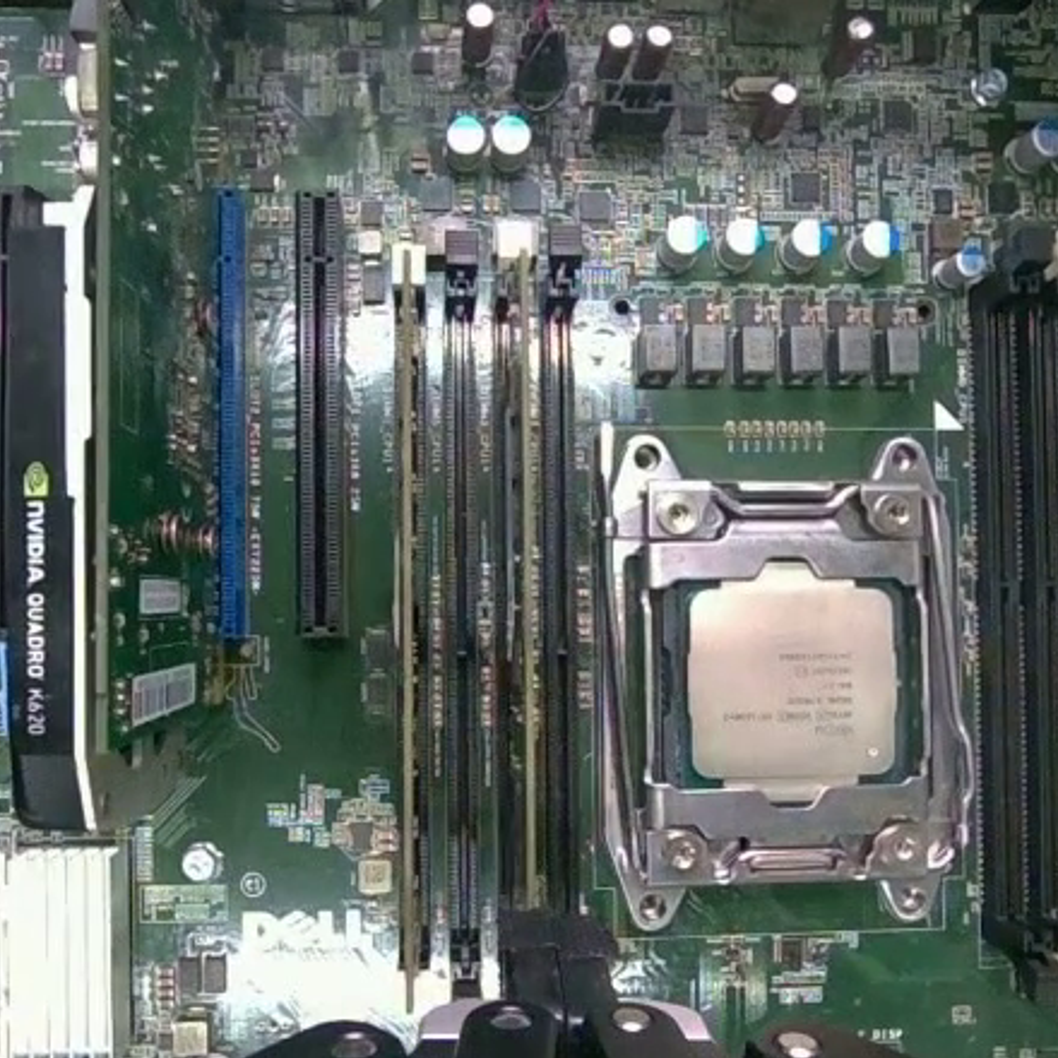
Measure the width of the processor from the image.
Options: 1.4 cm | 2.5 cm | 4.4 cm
4.4 cm
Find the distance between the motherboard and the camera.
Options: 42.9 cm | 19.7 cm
19.7 cm
